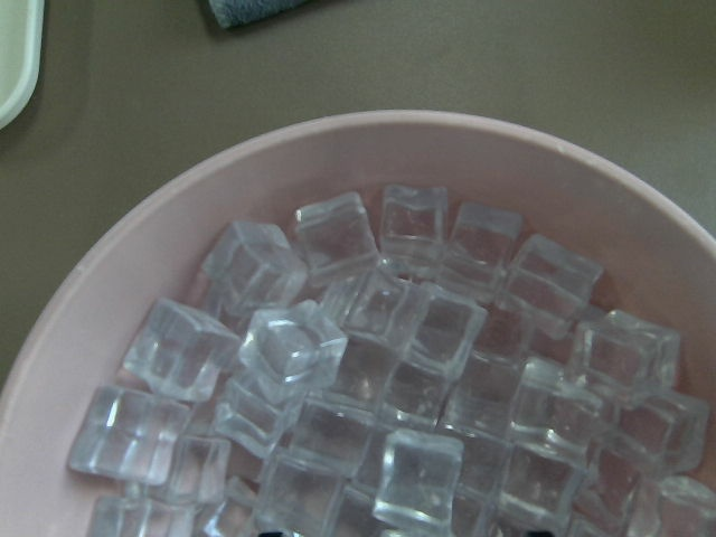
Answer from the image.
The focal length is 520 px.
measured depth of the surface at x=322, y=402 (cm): 16.5
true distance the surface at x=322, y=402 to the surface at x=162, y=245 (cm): 6.9
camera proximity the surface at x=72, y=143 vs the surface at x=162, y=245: surface at x=162, y=245
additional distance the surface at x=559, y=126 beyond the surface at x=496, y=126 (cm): 10.3
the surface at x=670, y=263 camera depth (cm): 13.5
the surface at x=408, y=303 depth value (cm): 16.1
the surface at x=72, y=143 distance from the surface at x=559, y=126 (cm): 21.8
